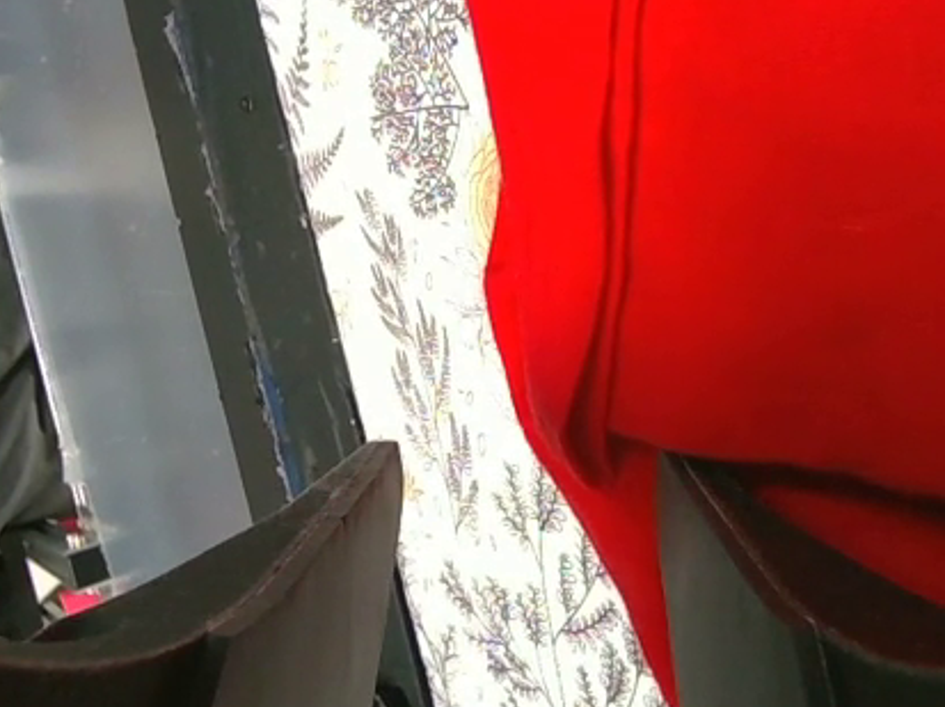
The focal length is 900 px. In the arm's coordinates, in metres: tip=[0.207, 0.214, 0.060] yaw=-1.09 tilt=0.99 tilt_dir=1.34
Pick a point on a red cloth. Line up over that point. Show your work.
Red cloth: pixel (877, 81)
Where the gripper would land: (574, 447)
Error right in the image: about 0.053 m
Error up in the image: about 0.061 m
Image right, in the arm's axes = (cos(yaw), sin(yaw)) = (cos(-1.09), sin(-1.09)) = (0.462, -0.887)
Image up, in the arm's axes = (-sin(yaw), cos(yaw)) = (0.887, 0.462)
Move = error right * image right + error up * image up = 0.053 * (0.462, -0.887) + 0.061 * (0.887, 0.462) = (0.079, -0.019) m
New position = tip + move = (0.207, 0.214) + (0.079, -0.019) = (0.286, 0.195) m
Length of the move = sqrt(0.079^2 + (-0.019)^2) = 0.081 m
Lined up before the move (within 0.02 m)? 0.081 >= 0.02, so no
